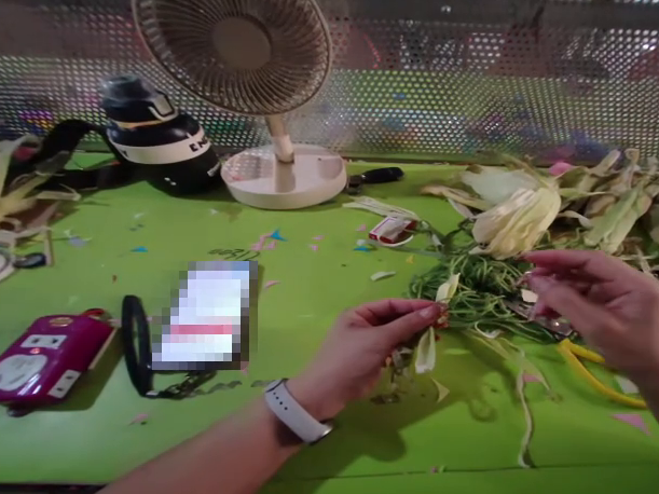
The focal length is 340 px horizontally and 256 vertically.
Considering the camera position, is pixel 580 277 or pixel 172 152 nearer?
pixel 580 277

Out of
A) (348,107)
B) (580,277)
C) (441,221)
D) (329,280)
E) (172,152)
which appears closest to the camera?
(580,277)

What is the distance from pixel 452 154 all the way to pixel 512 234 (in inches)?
13.21

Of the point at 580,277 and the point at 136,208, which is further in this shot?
the point at 136,208

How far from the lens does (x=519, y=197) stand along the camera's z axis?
0.371 meters

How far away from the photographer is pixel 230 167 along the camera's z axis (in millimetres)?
596

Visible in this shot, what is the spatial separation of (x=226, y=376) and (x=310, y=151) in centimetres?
47.7

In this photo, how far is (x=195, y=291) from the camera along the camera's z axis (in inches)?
17.37

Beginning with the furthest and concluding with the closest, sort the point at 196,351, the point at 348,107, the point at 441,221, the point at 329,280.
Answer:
the point at 348,107
the point at 441,221
the point at 329,280
the point at 196,351

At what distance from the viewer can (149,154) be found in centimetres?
52.8

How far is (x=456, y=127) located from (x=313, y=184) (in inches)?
14.71

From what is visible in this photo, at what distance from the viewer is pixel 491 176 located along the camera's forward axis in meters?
0.458

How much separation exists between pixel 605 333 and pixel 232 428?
0.262m

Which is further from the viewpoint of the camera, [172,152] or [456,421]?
[172,152]

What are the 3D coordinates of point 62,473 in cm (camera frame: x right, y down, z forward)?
(-21.5, 25.0, 31.5)

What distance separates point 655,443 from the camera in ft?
0.712

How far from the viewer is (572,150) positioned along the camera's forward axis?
0.604 metres

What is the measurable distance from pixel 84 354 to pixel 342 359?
27.1 centimetres

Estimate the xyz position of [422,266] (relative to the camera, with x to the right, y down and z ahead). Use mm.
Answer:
(119, 33, 411)

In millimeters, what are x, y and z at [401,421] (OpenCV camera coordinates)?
(62, 202, 274)

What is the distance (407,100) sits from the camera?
74.7 centimetres

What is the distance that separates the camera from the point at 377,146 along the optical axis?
0.659m

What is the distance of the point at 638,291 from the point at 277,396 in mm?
258
